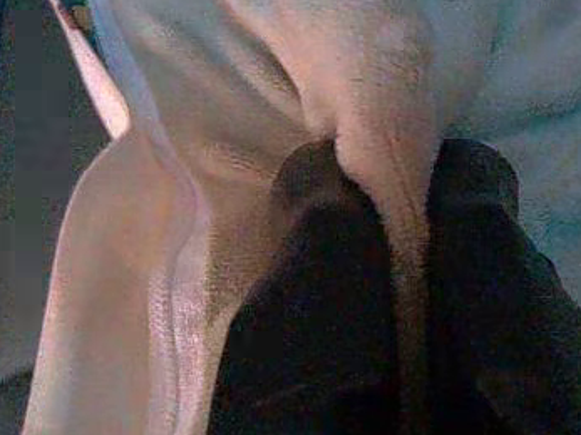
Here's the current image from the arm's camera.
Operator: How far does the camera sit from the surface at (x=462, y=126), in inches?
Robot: 3.8 inches
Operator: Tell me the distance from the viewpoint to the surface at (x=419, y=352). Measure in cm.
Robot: 7.3 centimeters
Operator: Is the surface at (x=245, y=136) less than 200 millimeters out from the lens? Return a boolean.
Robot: true
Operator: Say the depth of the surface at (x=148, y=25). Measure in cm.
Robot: 11.6 centimeters
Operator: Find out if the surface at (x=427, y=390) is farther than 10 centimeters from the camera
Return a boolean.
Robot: false
